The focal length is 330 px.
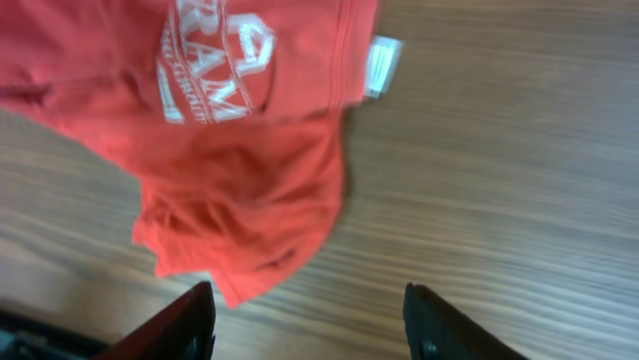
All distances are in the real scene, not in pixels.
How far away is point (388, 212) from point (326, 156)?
61 millimetres

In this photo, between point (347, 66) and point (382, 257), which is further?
point (382, 257)

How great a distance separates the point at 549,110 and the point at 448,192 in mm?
76

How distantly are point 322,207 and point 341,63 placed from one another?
10.3cm

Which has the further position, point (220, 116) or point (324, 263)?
point (324, 263)

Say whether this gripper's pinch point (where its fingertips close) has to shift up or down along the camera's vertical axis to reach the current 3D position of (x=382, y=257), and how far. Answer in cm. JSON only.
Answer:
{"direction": "down", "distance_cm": 2.5}

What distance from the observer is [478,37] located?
0.630 feet

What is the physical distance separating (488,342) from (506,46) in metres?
0.187

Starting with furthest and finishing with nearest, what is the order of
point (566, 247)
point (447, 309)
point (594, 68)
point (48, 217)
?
point (48, 217) → point (566, 247) → point (594, 68) → point (447, 309)

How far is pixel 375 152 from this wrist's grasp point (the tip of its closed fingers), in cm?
14.9

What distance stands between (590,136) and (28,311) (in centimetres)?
58.4

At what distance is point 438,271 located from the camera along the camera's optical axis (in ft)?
0.786

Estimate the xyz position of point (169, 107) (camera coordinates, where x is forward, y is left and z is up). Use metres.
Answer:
(0.248, 0.113, 0.055)

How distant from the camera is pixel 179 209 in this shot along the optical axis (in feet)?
0.877

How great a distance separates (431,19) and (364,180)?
0.365 feet

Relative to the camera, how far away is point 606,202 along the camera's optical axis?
199 millimetres

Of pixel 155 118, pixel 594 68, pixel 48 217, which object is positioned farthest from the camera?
pixel 48 217

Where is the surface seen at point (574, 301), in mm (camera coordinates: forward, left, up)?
(220, -177, -84)

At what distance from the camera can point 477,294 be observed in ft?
0.777

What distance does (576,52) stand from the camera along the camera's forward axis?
182 mm

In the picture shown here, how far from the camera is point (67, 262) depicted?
34.9 centimetres

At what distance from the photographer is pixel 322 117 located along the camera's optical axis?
8.86 inches

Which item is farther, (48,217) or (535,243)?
(48,217)

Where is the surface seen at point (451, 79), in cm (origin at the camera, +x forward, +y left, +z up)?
(20.2, -8.5, 6.2)

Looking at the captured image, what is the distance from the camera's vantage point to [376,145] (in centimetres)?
22.6

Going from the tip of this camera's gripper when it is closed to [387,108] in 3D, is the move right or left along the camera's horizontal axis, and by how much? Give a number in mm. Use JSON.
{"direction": "right", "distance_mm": 48}

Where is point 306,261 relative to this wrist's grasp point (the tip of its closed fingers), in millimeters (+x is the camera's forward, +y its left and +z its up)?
(172, 8, -33)
